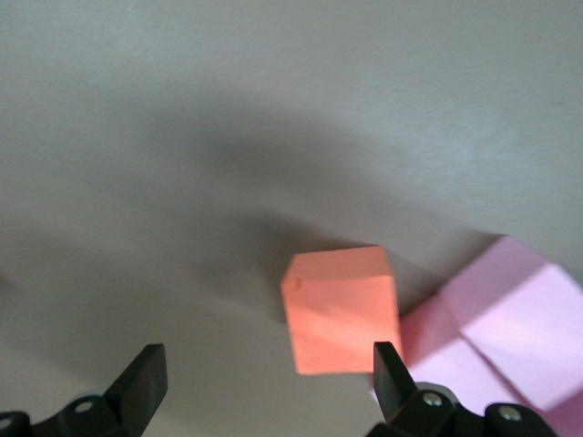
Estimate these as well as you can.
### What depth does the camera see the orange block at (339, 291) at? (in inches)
The depth is 7.7 inches.

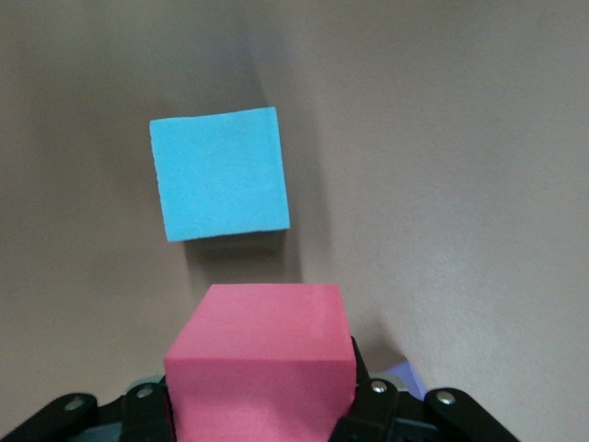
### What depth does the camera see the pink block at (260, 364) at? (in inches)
The depth is 4.2 inches.

